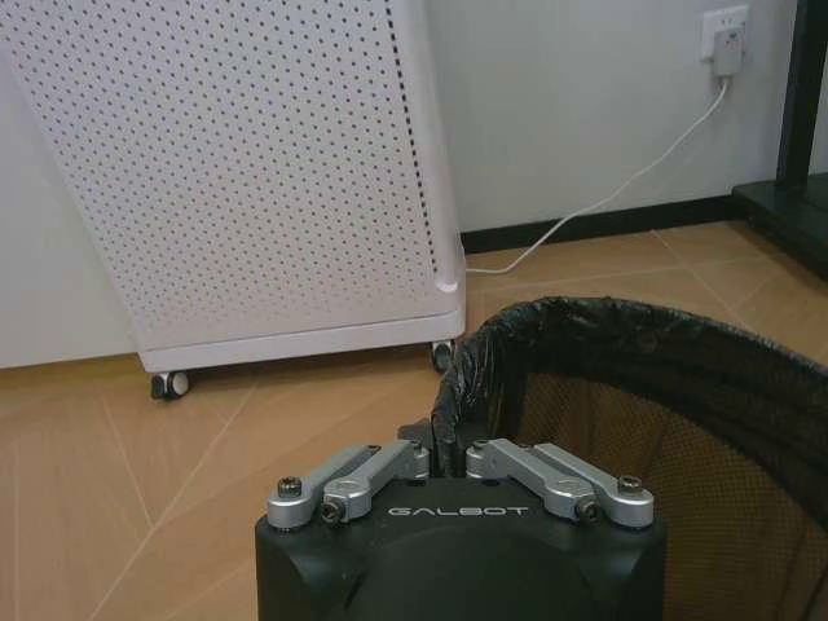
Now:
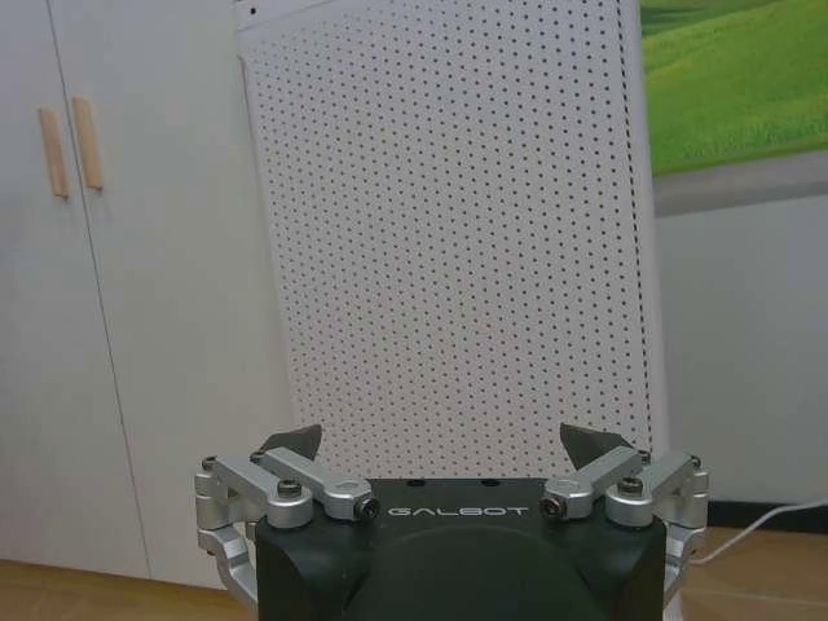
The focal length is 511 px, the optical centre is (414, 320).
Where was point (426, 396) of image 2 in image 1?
[182, 97]
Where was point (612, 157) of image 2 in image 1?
out of view
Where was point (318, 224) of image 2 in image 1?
out of view
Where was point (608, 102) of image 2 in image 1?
out of view
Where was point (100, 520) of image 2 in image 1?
out of view
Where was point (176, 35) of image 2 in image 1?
out of view
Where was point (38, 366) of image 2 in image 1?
out of view
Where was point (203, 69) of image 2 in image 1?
out of view
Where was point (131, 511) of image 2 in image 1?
out of view
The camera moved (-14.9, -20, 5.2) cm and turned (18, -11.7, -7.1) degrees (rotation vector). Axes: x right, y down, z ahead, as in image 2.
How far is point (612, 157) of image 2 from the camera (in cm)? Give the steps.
Same point in image 1: out of view, so can't triangulate
Estimated depth ≈ 60.0 cm
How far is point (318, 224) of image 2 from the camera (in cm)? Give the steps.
Same point in image 1: out of view, so can't triangulate
Estimated depth ≈ 73.9 cm
